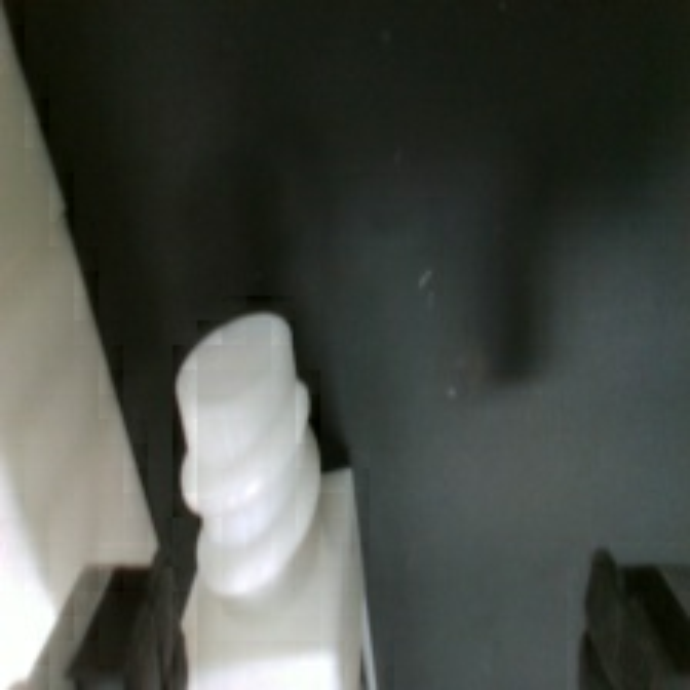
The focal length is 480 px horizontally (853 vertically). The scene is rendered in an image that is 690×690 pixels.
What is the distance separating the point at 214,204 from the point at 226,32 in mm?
18

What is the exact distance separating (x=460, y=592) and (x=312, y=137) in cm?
6.9

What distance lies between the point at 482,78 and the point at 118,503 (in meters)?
0.086

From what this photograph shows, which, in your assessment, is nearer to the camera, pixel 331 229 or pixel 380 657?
pixel 331 229

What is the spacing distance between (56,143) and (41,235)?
0.011m

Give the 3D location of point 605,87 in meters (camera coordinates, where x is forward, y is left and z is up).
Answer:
(0.087, -0.046, 0.025)

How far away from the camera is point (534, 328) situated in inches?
3.89

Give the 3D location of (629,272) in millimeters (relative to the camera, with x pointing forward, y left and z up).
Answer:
(96, -55, 7)

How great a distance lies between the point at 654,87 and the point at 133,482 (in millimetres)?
112

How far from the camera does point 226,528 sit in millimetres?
82

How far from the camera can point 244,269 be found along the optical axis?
0.097 metres

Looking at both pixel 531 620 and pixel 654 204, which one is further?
pixel 531 620

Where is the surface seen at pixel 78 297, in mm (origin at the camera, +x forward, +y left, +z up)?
(96, 53, 5)

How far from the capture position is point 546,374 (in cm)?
10.1

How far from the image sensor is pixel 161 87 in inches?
3.49

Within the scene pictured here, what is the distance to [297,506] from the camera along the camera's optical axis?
8.5 cm

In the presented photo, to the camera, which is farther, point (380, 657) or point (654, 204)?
point (380, 657)

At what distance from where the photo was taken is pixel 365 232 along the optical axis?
0.310 feet

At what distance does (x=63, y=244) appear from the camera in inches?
3.69

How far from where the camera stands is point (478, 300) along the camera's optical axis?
0.320ft
